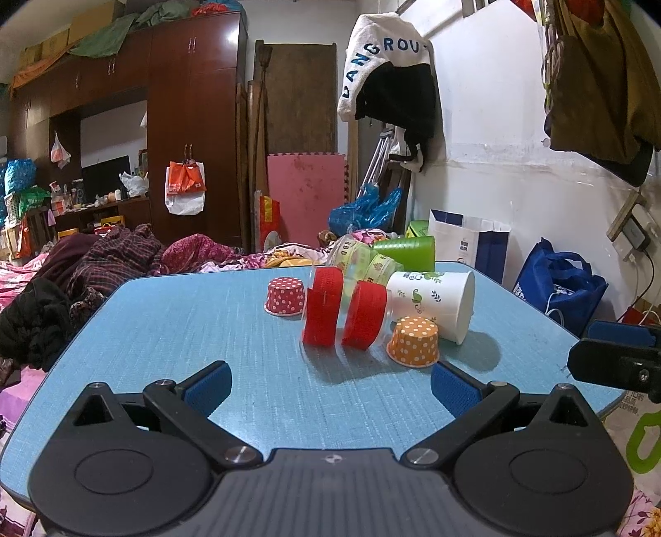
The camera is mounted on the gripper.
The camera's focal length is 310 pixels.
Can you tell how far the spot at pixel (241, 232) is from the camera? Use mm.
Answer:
2497 millimetres
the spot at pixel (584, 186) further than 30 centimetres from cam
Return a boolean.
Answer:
true
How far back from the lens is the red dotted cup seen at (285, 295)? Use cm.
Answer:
33.1 centimetres
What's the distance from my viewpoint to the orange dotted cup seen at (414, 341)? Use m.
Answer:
0.253 metres
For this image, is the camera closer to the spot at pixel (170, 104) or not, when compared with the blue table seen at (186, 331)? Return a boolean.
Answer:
false
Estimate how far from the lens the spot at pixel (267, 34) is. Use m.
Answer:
2.221 metres
